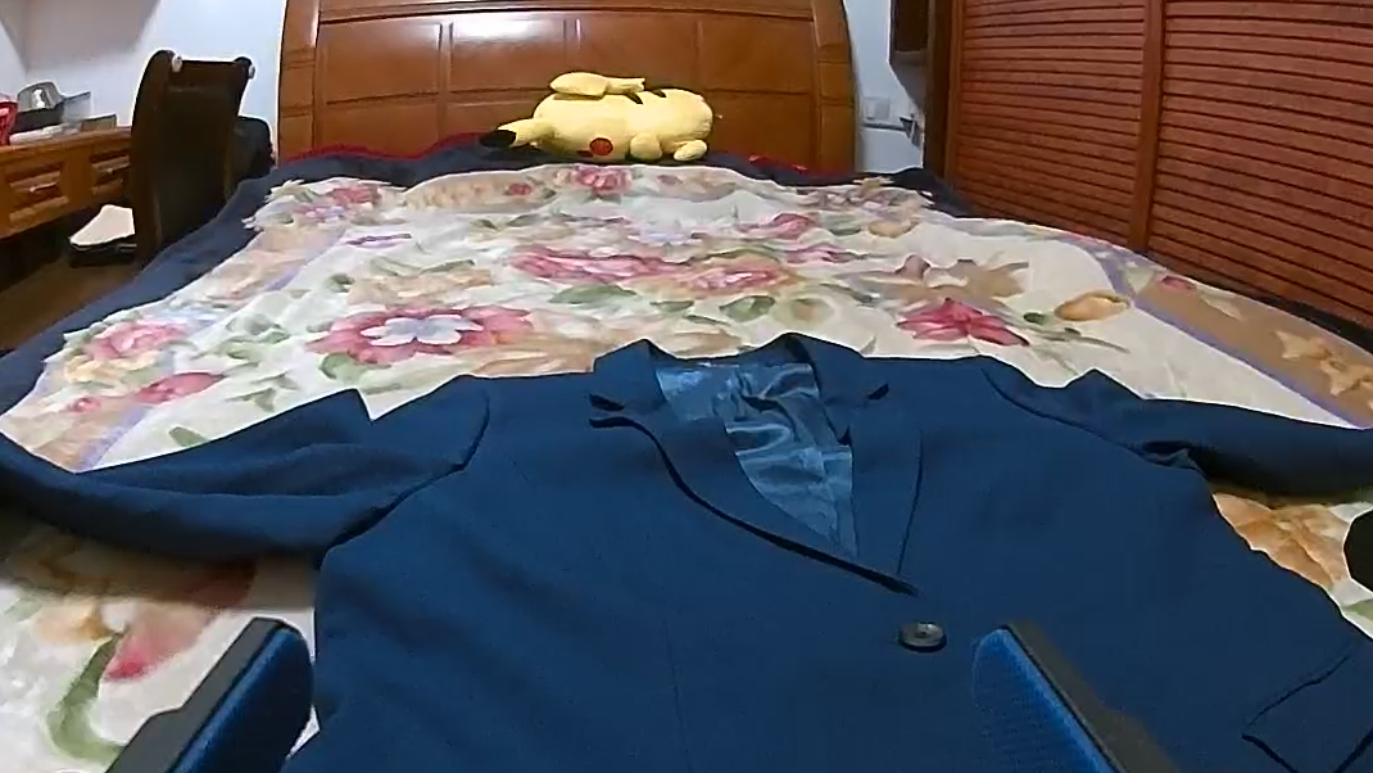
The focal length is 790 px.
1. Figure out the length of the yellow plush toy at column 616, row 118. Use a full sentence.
Physically, the yellow plush toy at column 616, row 118 is about 0.40m in length.
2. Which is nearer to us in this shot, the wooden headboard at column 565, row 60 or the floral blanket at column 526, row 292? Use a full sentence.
Comparing the wooden headboard at column 565, row 60 with the floral blanket at column 526, row 292, the nearer to the camera is the floral blanket.
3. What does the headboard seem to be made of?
It seems to be made of polished brown wood.
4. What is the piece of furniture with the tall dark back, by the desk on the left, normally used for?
It is normally used for sitting on.
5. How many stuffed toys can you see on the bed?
Just one
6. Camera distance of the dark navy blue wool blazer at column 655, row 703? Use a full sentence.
In this image, the depth of the dark navy blue wool blazer at column 655, row 703 is roughly 0.26m.
